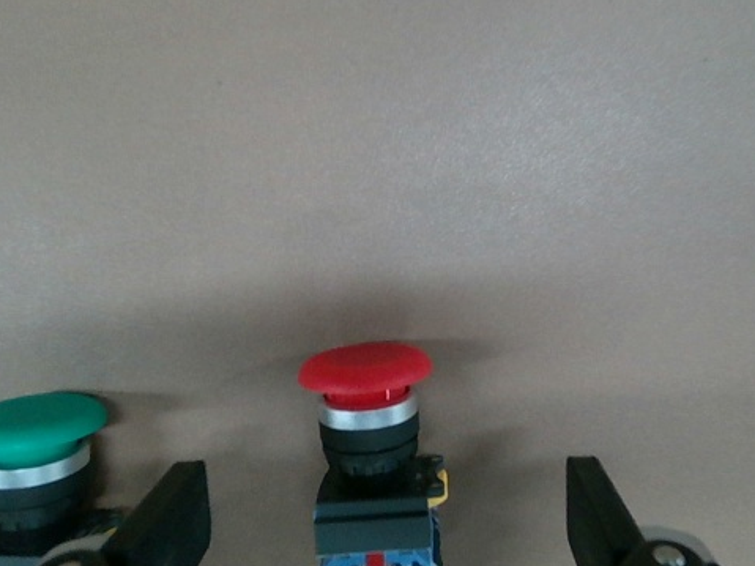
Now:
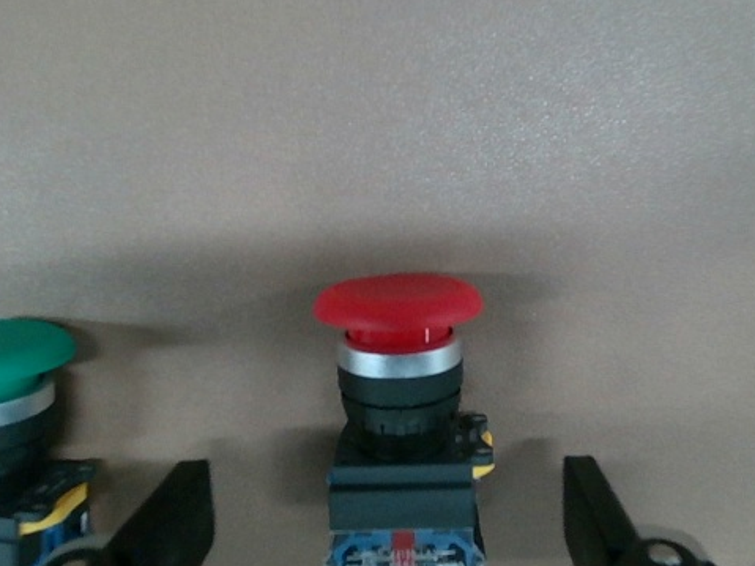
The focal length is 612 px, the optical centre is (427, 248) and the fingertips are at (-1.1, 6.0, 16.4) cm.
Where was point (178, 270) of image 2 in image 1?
[189, 347]
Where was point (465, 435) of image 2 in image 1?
[424, 473]
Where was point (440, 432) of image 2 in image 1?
[402, 471]
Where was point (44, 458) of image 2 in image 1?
[83, 508]
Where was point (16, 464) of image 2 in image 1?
[62, 513]
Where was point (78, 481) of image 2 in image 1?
[109, 526]
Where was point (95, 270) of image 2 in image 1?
[121, 350]
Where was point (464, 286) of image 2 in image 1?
[417, 352]
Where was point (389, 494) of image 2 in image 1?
[363, 523]
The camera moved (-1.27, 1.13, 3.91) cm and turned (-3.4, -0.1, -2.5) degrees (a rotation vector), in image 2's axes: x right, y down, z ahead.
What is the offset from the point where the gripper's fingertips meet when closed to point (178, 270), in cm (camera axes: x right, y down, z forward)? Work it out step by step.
Same point in image 1: (189, 347)
Lens distortion: small
With the camera's turn undone = (189, 347) rotated by (3.4, 0.1, 2.5) degrees = (189, 300)
Disparity in y = 300 - 270 = 30 px
Pixels from centre = 300 - 248 = 52 px
Depth = (focal length * move down - pixels from centre * move ahead) / disparity = (612 * 1.13 - 52 * 3.91) / 30 = (691.56 - 203.32) / 30 = 488.24 / 30 = 16.3 cm
Right of the camera = (x - centre x) * depth / focal length = (178 - 427) * 16.3 / 612 = -6.6 cm
Down from the camera = (y - centre y) * depth / focal length = (270 - 248) * 16.3 / 612 = 0.6 cm
Offset = (right, down, depth) - fingertips = (-6.6, 0.6, 16.3) - (-1.1, 6.0, 16.4) = (-5.5, -5.4, -0.1) cm
Between the fingers? no
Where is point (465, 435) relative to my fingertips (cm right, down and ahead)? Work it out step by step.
Same point in image 1: (424, 473)
Lens distortion: small
With the camera's turn undone = (424, 473) rotated by (3.4, 0.1, 2.5) degrees = (416, 432)
Disparity in x = 416 - 465 = -49 px
Pixels from centre = 416 - 427 = -11 px
Depth = (focal length * move right - pixels from centre * move ahead) / disparity = (612 * (-1.27) - (-11) * 3.91) / (-49) = (-777.24 - (-43.01)) / (-49) = -734.23 / (-49) = 15.0 cm
Right of the camera = (x - centre x) * depth / focal length = (465 - 427) * 15.0 / 612 = 0.9 cm
Down from the camera = (y - centre y) * depth / focal length = (435 - 248) * 15.0 / 612 = 4.6 cm
Offset = (right, down, depth) - fingertips = (0.9, 4.6, 15.0) - (-1.1, 6.0, 16.4) = (2.0, -1.4, -1.4) cm
Between the fingers? maybe
